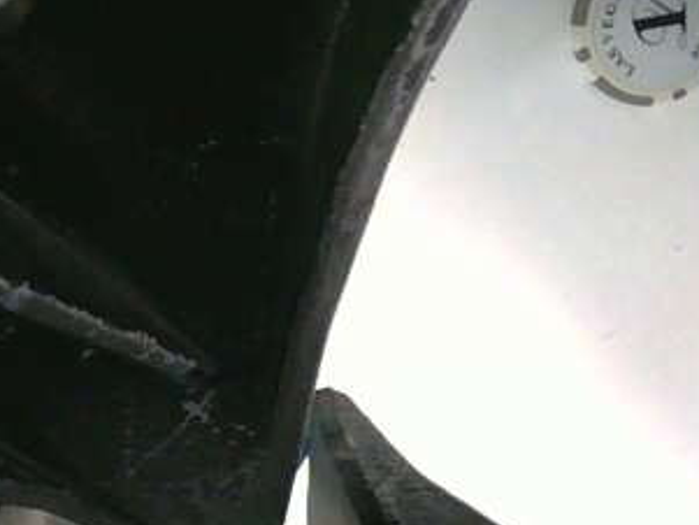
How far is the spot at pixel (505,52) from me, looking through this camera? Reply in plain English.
24.5 centimetres, roughly.
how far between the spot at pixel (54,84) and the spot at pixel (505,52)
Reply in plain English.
Just about 18.5 centimetres.
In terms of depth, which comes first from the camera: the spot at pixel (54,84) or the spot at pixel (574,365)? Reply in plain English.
Looks like the spot at pixel (54,84).
